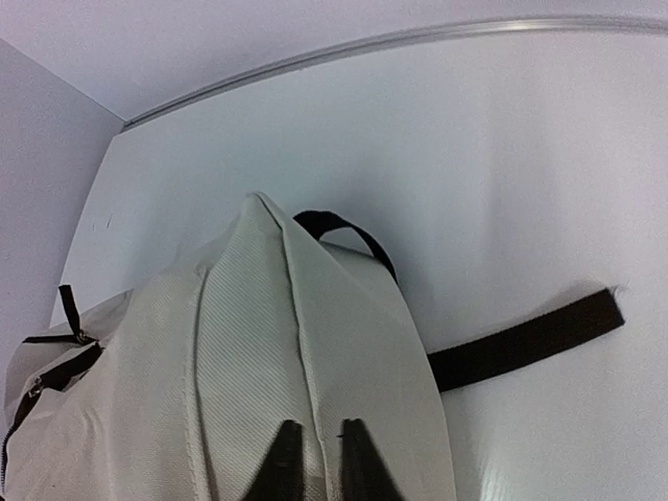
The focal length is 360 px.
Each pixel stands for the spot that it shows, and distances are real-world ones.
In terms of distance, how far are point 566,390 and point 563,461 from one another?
43 mm

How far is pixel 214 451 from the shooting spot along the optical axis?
94 mm

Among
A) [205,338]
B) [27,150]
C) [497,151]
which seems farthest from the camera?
[27,150]

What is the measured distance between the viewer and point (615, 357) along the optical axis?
0.155m

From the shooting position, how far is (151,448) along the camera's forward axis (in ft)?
0.313

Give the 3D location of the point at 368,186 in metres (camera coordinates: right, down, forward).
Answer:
(0.033, -0.051, 0.278)

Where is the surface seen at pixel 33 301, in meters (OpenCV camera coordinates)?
(-0.546, 0.093, 0.514)

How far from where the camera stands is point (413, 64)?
299 mm

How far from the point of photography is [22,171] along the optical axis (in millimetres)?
486

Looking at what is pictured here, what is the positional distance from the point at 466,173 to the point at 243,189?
212 mm

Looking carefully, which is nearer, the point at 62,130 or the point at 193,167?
the point at 193,167

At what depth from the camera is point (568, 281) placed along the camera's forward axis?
0.605 ft

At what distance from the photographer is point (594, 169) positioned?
0.634 feet

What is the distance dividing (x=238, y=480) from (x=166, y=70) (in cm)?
57.5

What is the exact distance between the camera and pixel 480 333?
202 millimetres

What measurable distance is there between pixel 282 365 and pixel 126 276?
0.394 meters

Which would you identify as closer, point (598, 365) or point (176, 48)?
point (598, 365)

